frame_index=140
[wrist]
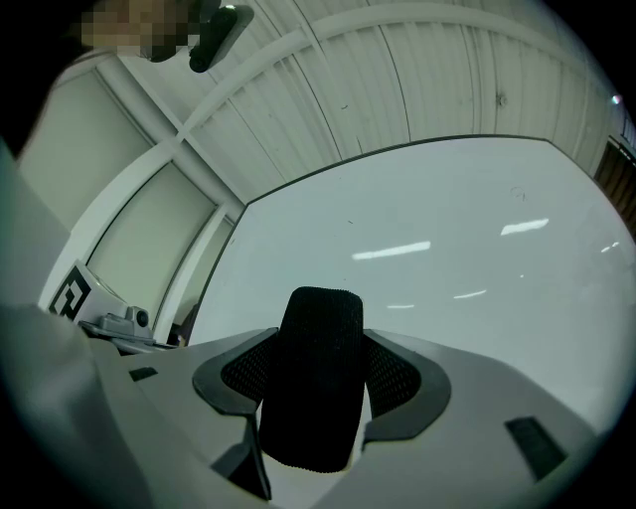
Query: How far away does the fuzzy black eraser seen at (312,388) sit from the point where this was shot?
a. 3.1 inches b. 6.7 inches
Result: a
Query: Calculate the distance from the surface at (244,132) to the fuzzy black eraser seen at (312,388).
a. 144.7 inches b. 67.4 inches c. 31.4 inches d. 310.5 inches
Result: b
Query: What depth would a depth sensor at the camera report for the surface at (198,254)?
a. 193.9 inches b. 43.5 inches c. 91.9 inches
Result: b
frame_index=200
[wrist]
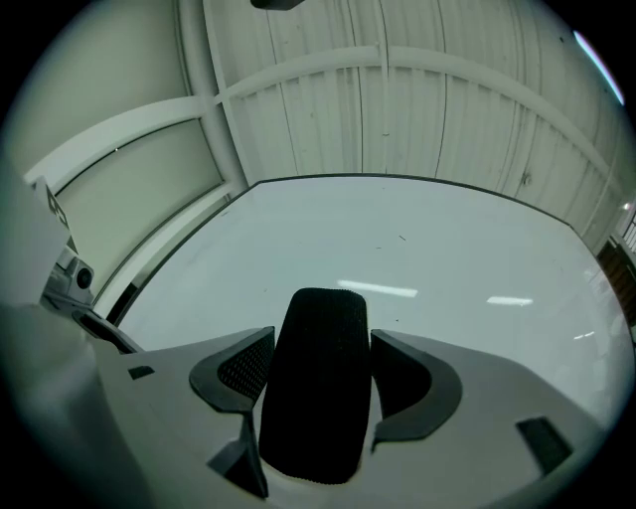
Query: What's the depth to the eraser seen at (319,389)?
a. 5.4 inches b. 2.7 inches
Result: b
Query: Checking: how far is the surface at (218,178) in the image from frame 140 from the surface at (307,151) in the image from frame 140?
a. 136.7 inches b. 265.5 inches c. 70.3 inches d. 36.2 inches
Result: d
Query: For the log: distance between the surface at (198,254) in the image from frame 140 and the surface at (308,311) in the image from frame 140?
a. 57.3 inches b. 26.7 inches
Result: a
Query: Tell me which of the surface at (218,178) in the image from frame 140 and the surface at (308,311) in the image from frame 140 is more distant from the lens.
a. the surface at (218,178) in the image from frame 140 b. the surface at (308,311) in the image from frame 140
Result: a
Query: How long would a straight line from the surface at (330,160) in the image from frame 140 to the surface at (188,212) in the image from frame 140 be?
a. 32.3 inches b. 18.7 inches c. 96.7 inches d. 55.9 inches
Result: d
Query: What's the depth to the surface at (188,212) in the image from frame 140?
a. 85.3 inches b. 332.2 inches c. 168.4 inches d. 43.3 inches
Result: d
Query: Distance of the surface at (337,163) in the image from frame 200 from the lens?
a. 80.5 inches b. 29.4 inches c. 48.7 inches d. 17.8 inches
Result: c
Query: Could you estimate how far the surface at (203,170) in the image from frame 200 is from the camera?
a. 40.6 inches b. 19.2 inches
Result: a
